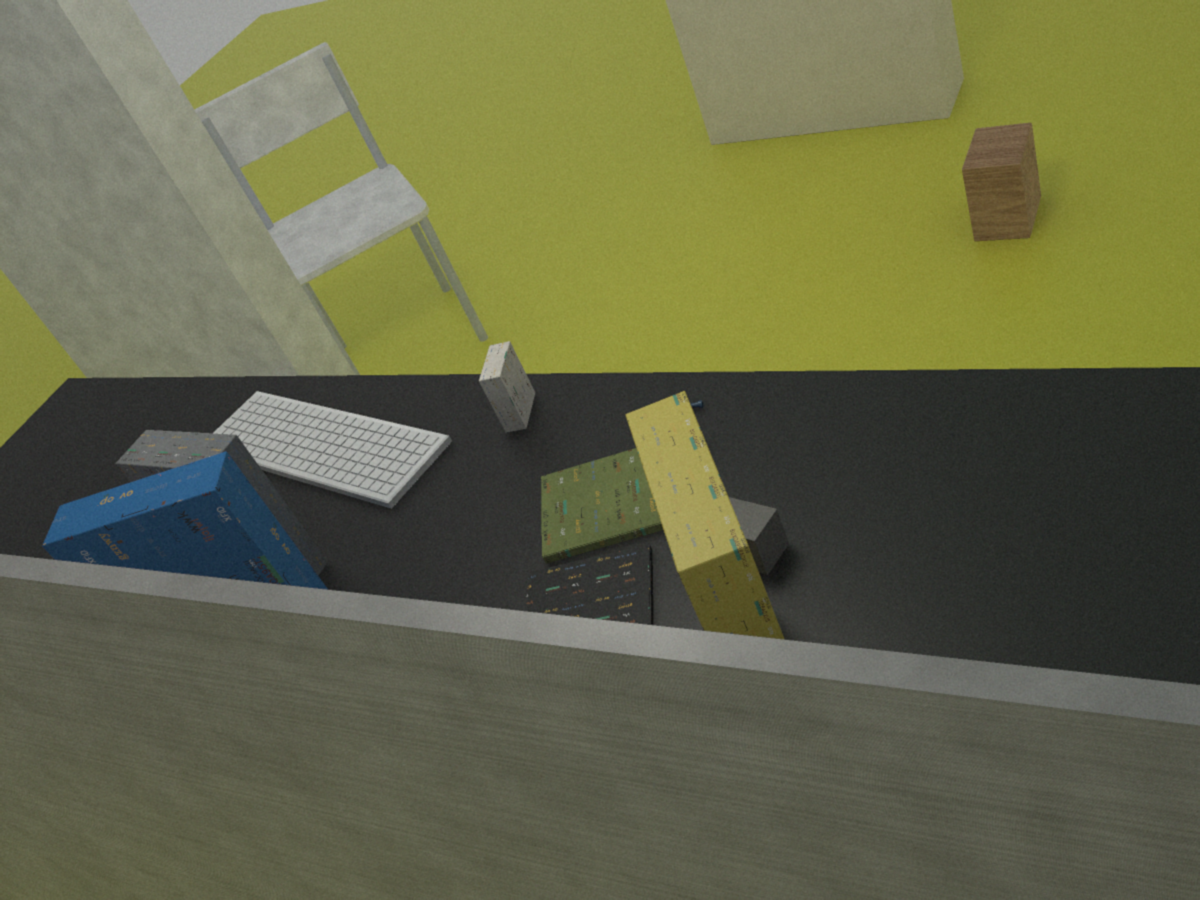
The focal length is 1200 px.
Estimate how far from the lens the keyboard at column 334, row 447 is.
[1] 1.68 metres [2] 2.39 metres
[1] 1.68 metres

Quick check: how far is the surface at column 1177, row 178 from the box at column 507, row 386?
[1] 4.42 metres [2] 2.21 metres
[2] 2.21 metres

Distance of the surface at column 648, row 605 from camera < 0.8 metres?
[1] Yes [2] No
[2] No

From the camera, how far is the surface at column 893, row 260?
[1] 0.94 metres [2] 3.14 metres [3] 1.40 metres [4] 2.10 metres
[2] 3.14 metres

what's the real distance the surface at column 893, row 260 to the keyboard at column 334, row 447
[1] 3.03 metres [2] 1.92 metres [3] 1.22 metres
[2] 1.92 metres

Estimate the camera's range to the box at column 507, row 386.
[1] 1.54 metres [2] 0.92 metres
[1] 1.54 metres

Would the surface at column 490, row 370 be more than 2 metres from the camera in this shot?
[1] No [2] Yes
[1] No

For the log: distance between the surface at column 422, row 439 and the surface at column 490, row 370?
[1] 0.10 metres [2] 0.23 metres [3] 0.15 metres
[3] 0.15 metres

